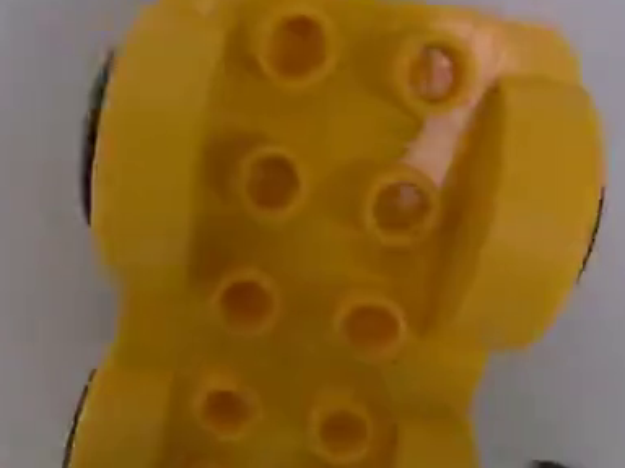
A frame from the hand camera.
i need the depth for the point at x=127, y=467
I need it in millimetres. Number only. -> 76
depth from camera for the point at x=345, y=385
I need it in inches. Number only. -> 3.3
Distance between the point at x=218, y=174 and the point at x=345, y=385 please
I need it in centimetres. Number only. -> 3.2
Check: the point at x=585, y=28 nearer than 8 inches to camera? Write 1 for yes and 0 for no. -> 1
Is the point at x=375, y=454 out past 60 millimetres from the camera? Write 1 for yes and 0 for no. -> 1
